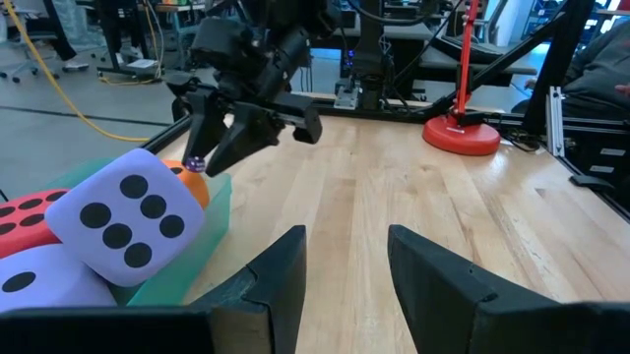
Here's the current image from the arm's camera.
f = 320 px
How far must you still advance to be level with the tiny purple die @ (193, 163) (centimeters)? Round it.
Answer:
21cm
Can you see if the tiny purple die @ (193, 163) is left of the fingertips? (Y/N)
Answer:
Y
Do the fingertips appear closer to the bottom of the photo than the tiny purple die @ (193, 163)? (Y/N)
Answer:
Y
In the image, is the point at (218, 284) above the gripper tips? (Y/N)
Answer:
N
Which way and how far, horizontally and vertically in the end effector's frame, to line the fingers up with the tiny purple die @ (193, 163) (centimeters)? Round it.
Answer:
14cm left and 4cm down
